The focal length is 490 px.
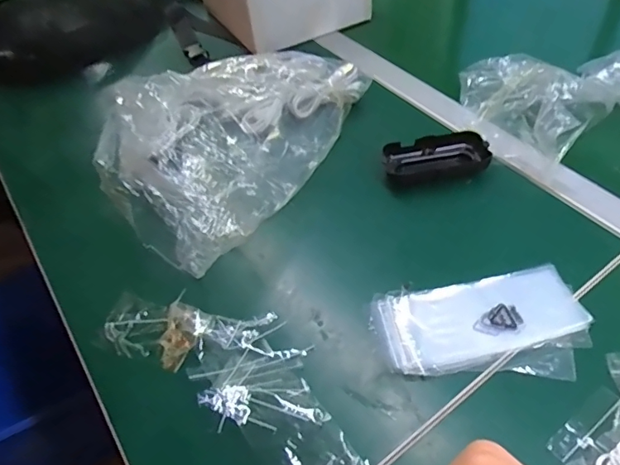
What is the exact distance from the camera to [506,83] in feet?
1.744

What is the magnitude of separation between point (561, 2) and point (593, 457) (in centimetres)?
213.0

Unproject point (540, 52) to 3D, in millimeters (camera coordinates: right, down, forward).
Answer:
(1002, -785, 2083)

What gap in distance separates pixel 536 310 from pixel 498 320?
0.034m

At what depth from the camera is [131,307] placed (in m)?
0.458

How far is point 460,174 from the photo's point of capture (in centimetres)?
50.7

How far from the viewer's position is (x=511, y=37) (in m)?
2.119

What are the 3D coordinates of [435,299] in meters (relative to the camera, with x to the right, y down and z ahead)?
(0.110, 0.059, 0.423)

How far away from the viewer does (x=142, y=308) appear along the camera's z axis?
0.458 metres

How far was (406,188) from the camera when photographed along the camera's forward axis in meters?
0.510

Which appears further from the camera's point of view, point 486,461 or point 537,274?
point 537,274

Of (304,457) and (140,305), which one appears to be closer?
(304,457)

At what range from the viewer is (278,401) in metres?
0.359

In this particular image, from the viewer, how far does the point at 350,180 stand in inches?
20.39

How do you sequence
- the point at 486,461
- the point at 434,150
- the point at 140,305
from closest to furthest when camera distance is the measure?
the point at 486,461 < the point at 140,305 < the point at 434,150

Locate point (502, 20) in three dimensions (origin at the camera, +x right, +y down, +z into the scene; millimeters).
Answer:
(846, -931, 2108)

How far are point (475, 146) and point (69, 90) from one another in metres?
0.605

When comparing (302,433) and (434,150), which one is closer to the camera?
(302,433)

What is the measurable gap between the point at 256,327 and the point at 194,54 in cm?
46.1

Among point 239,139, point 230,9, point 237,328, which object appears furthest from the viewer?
point 230,9

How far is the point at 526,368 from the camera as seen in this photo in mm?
367

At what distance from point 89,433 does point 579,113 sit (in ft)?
3.797

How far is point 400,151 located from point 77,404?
928mm
